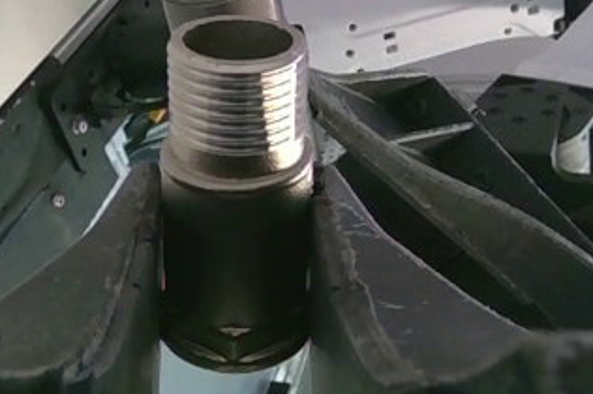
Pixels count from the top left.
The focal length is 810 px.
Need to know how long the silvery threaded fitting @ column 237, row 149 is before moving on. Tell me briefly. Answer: Looks like 53 mm.
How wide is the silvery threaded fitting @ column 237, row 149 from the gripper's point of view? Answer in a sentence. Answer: I'd put it at 21 mm.
